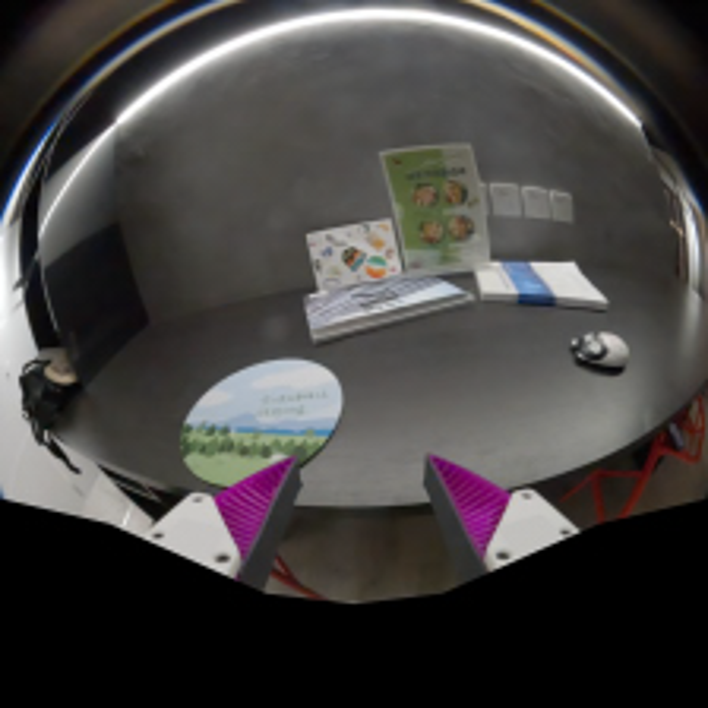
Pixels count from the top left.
Input: What's the distance from my viewpoint to the dark table at column 380, row 374, in centimeters? Return JSON.
Output: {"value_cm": 35.0}
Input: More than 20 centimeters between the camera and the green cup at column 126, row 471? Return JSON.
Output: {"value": null}
